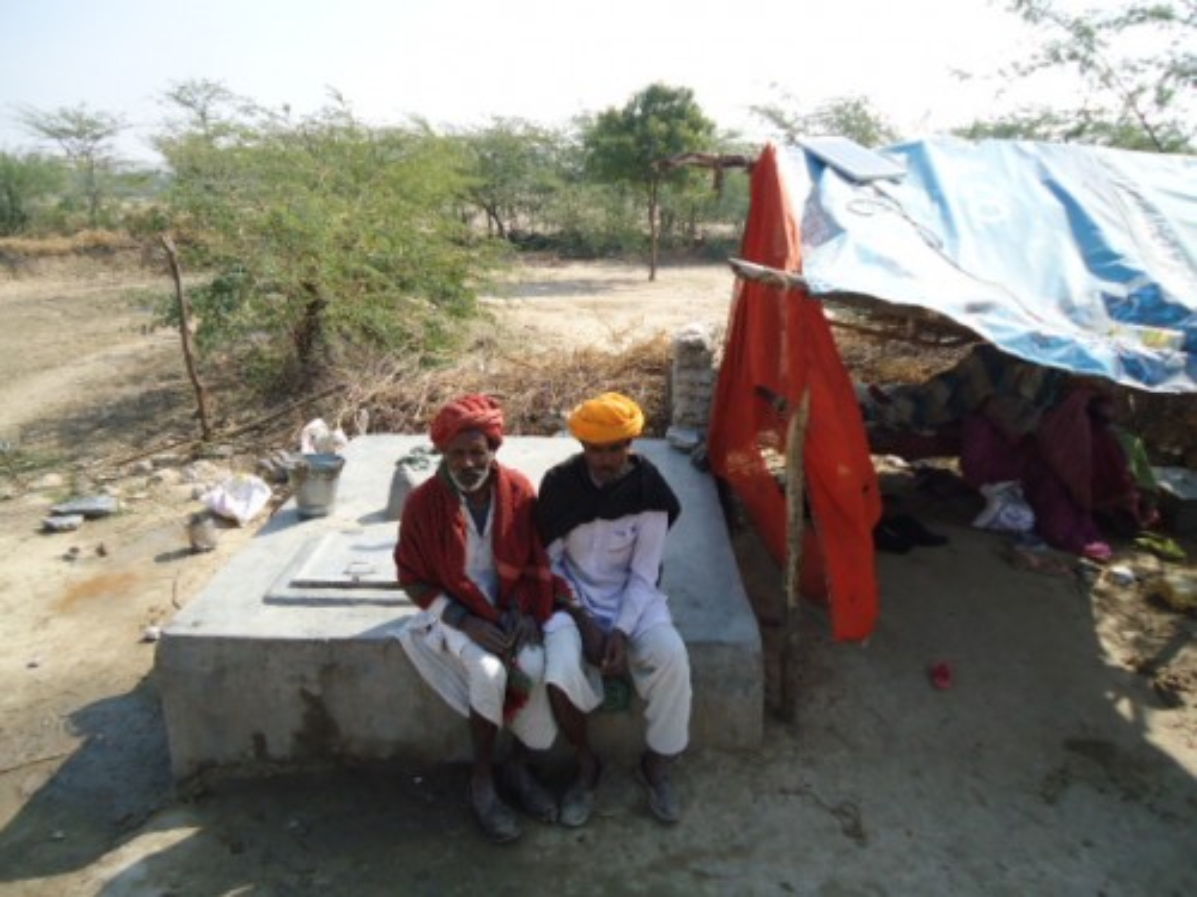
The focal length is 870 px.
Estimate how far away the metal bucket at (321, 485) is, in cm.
407.0
